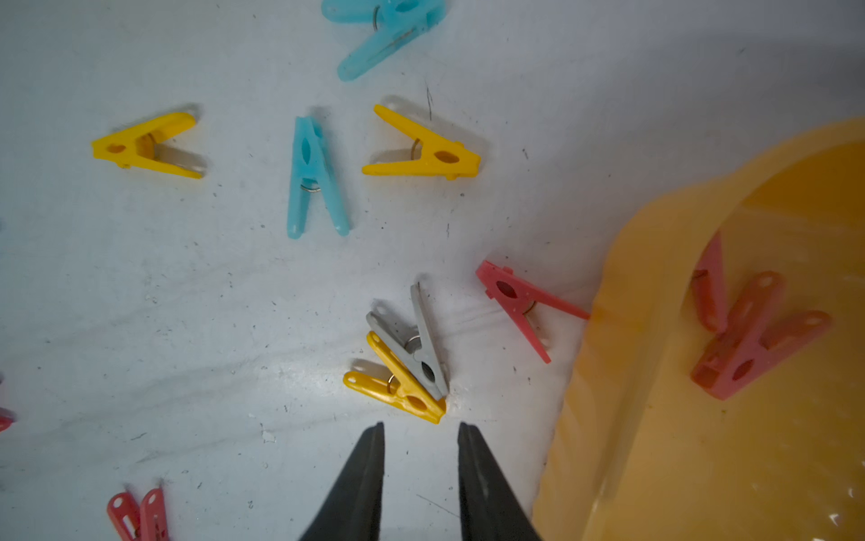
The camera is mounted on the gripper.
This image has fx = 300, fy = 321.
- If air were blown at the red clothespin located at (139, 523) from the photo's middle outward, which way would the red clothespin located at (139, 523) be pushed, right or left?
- Left.
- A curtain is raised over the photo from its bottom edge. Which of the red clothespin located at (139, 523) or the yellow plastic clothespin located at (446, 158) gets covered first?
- The red clothespin.
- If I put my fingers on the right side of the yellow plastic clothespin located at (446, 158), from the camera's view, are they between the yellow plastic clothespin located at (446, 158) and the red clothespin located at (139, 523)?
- No.
